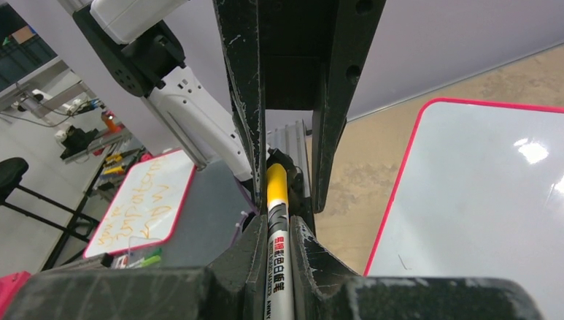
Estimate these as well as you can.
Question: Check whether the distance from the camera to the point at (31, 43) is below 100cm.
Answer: No.

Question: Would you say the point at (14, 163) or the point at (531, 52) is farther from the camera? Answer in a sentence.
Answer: I'd go with the point at (14, 163).

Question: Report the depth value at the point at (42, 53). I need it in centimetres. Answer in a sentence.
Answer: It's 306.1cm away.

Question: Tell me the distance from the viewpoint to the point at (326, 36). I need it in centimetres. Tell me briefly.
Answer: About 16.4cm.

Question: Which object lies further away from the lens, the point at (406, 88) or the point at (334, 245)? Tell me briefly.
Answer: The point at (406, 88), by depth.

